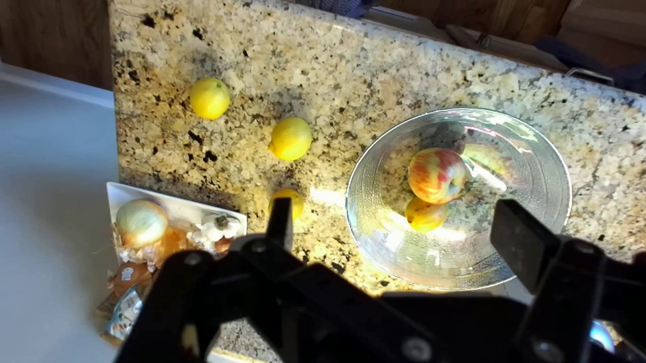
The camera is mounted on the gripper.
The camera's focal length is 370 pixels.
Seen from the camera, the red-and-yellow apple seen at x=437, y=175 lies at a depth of 0.506 meters.
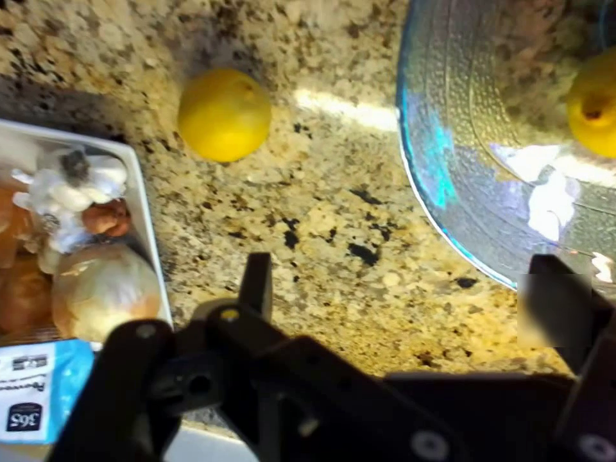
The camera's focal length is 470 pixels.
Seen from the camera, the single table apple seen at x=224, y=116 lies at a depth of 0.283 meters.
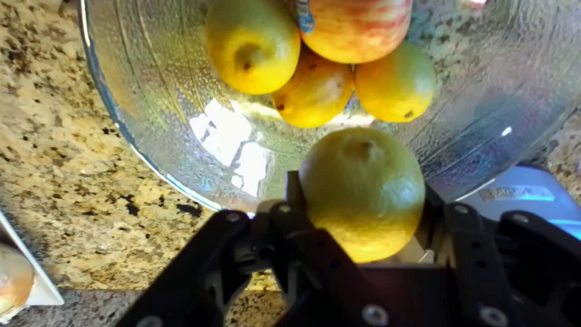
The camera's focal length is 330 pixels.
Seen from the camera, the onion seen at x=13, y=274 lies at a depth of 0.361 meters.
